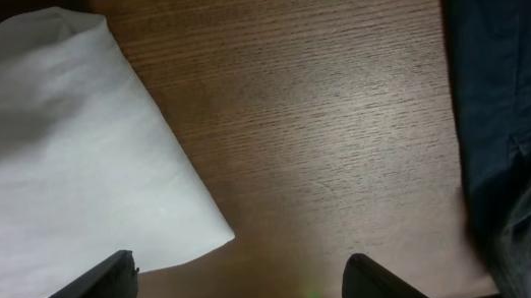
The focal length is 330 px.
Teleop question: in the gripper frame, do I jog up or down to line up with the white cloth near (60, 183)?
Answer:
down
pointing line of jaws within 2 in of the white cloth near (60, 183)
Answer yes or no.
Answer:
no
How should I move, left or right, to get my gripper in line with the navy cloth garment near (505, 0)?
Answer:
right
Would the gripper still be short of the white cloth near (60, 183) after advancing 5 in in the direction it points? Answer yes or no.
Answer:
no
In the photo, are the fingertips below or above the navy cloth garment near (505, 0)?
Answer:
below
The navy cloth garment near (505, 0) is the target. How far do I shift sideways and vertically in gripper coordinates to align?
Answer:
right: 120 mm; up: 71 mm
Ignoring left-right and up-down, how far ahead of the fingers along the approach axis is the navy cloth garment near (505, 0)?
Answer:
92 mm
